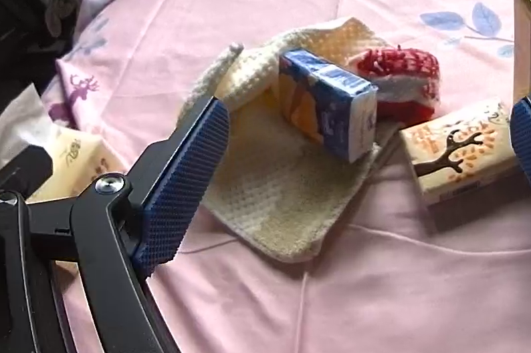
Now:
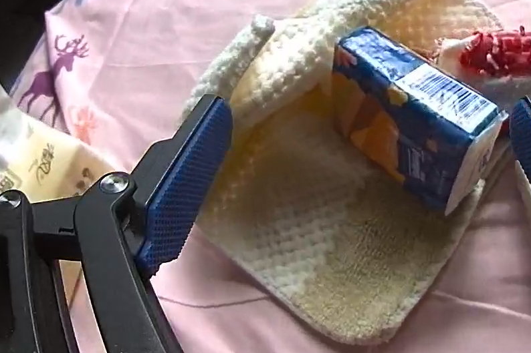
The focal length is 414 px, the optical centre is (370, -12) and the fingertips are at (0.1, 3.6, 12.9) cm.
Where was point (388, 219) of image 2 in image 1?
[316, 172]
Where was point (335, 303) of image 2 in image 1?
[281, 233]
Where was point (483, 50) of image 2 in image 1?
[371, 59]
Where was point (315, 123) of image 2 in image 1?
[269, 112]
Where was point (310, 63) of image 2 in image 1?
[265, 70]
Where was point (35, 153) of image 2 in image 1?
[64, 145]
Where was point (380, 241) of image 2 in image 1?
[311, 188]
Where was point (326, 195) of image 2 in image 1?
[276, 163]
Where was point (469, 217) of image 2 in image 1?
[368, 168]
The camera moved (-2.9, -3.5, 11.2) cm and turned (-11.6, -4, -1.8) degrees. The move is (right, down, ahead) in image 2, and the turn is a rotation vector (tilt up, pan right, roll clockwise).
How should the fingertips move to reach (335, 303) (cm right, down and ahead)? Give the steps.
Match in image 1: (281, 233)
Lens distortion: too large to triangulate
Depth by eye ≈ 14.5 cm
Right of the camera ≈ -1.6 cm
Down from the camera ≈ 14.1 cm
From the fingertips = (right, down, depth) − fingertips = (-1.6, 14.1, 14.5) − (0.1, 3.6, 12.9) = (-1.7, 10.5, 1.6) cm
Is that point where the fingertips would close? no
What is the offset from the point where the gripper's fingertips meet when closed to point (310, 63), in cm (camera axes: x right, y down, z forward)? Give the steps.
Match in image 1: (265, 70)
Lens distortion: small
With the camera's turn undone = (265, 70) rotated by (11.6, 4, 1.8) degrees = (296, -18)
Disparity in y = -18 − 63 = -81 px
Pixels from centre = -18 − (-12) = -6 px
Depth = (focal length × move down − pixels from centre × move ahead) / disparity = (414 × (-3.5) − (-6) × 11.2) / (-81) = (-1449 − (-67.2)) / (-81) = -1381.8 / (-81) = 17.1 cm
Right of the camera = (x − centre x) × depth / focal length = (310 − 370) × 17.1 / 414 = -2.5 cm
Down from the camera = (y − centre y) × depth / focal length = (63 − (-12)) × 17.1 / 414 = 3.1 cm
From the fingertips = (right, down, depth) − fingertips = (-2.5, 3.1, 17.1) − (0.1, 3.6, 12.9) = (-2.6, -0.5, 4.2) cm
Is that point where the fingertips would close? no
